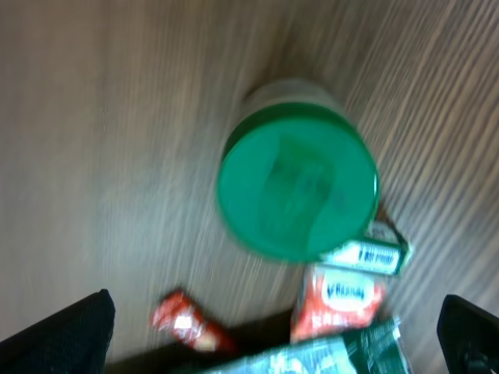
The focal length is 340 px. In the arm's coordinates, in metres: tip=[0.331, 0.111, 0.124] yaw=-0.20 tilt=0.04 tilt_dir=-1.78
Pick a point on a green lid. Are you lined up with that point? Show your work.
Green lid: at (298, 178)
Where the gripper would land: (277, 218)
Offset right in the picture ≈ 0.009 m
Offset up in the picture ≈ 0.018 m
Picture right, in the arm's axes = (cos(yaw), sin(yaw)) = (cos(-0.20), sin(-0.20)) = (0.980, -0.199)
Picture up, in the arm's axes = (-sin(yaw), cos(yaw)) = (0.199, 0.980)
Move = offset right × picture right + offset up × picture up = 0.009 × (0.980, -0.199) + 0.018 × (0.199, 0.980) = (0.012, 0.016) m
Goal = tip + move = (0.331, 0.111) + (0.012, 0.016) = (0.343, 0.127) m
Distance to move = √(0.012² + 0.016²) = 0.02000 m
Lined up (within 0.02 m)? 0.02000 ≥ 0.02, so no
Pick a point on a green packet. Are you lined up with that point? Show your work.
Green packet: at (361, 351)
Where the gripper would land: (277, 218)
Offset right in the picture ≈ 0.062 m
Offset up in the picture ≈ -0.148 m
Picture right, in the arm's axes = (cos(yaw), sin(yaw)) = (cos(-0.20), sin(-0.20)) = (0.980, -0.199)
Picture up, in the arm's axes = (-sin(yaw), cos(yaw)) = (0.199, 0.980)
Move = offset right × picture right + offset up × picture up = 0.062 × (0.980, -0.199) + (-0.148) × (0.199, 0.980) = (0.031, -0.157) m
Goal = tip + move = (0.331, 0.111) + (0.031, -0.157) = (0.362, -0.046) m
Distance to move = √(0.031² + (-0.157)²) = 0.160 m
Lined up (within 0.02 m)? 0.160 ≥ 0.02, so no
